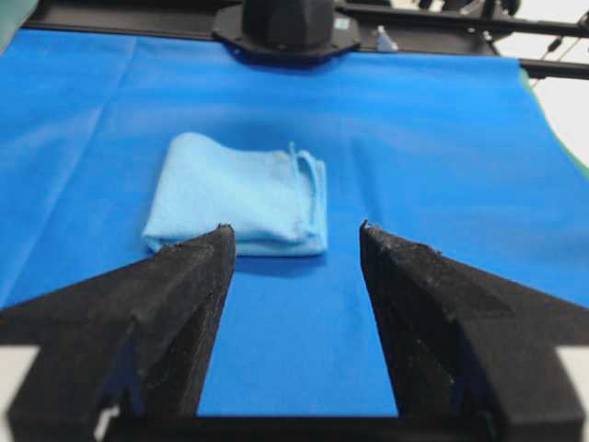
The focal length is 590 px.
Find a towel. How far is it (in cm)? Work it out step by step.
Location: (269, 193)
Endpoints: (156, 191), (326, 199)
Size in the image = √((326 - 156)² + (199 - 191)²) = 170 px
Actual size ≈ 15.2 cm
Distance = focal length × actual size / size in the image = 590 × 15.2 / 170 = 52.8 cm
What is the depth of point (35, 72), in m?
0.705
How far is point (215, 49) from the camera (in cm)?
78.5
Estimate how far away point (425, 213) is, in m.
0.540
